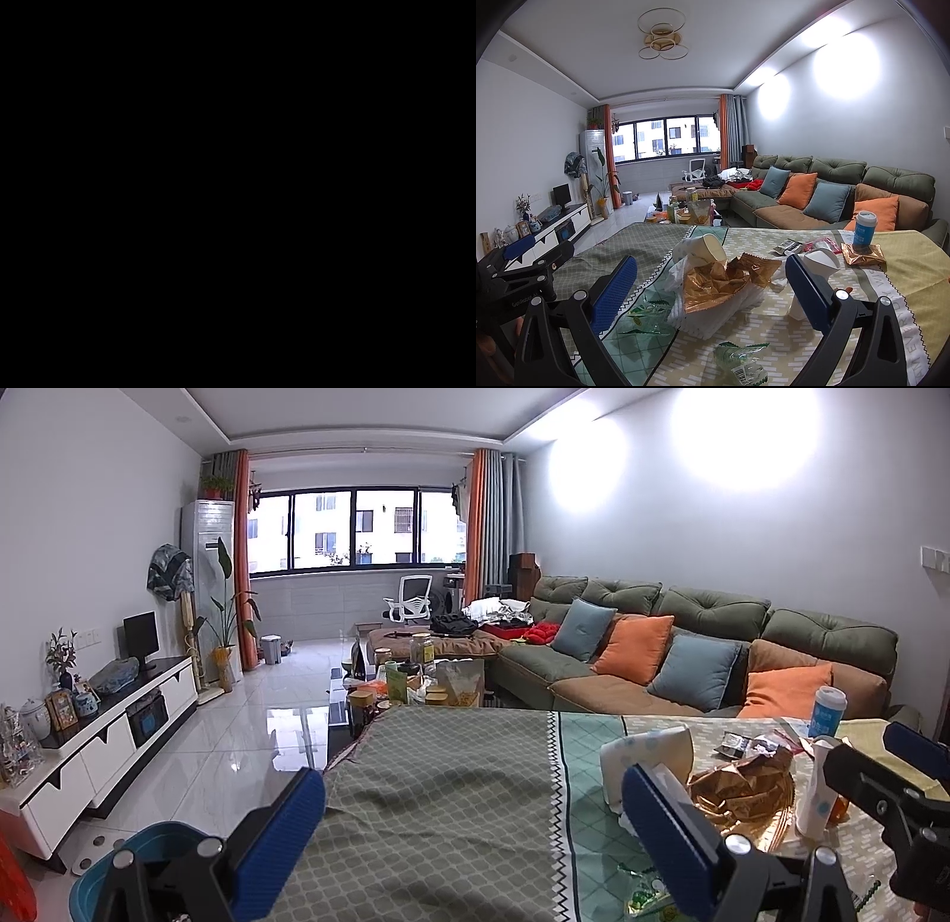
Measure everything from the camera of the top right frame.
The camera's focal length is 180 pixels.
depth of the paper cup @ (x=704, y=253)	252mm.
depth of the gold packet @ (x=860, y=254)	247mm.
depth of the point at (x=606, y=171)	3035mm.
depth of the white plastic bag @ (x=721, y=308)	170mm.
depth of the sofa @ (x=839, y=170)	1306mm.
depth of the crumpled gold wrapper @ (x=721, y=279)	204mm.
